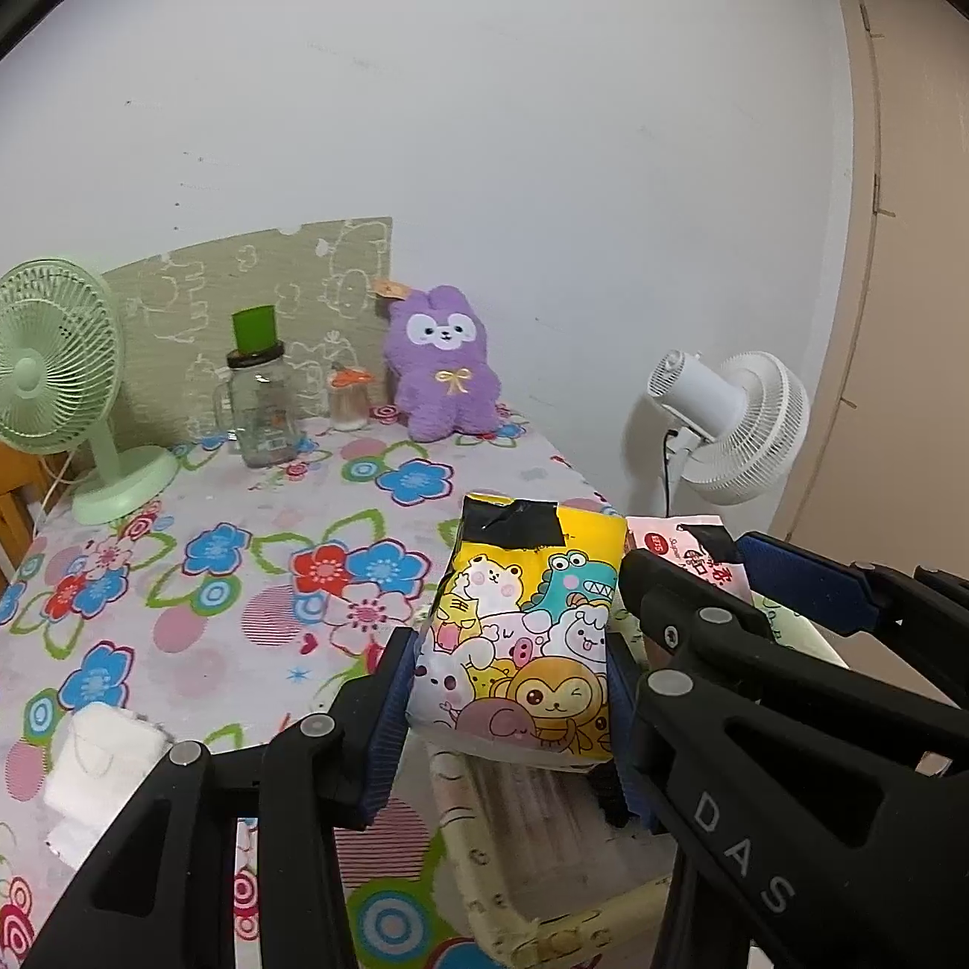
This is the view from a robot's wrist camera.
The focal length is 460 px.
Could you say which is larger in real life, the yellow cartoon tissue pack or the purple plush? the purple plush
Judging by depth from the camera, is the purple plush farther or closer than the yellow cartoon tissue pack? farther
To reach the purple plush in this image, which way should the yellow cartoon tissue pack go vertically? up
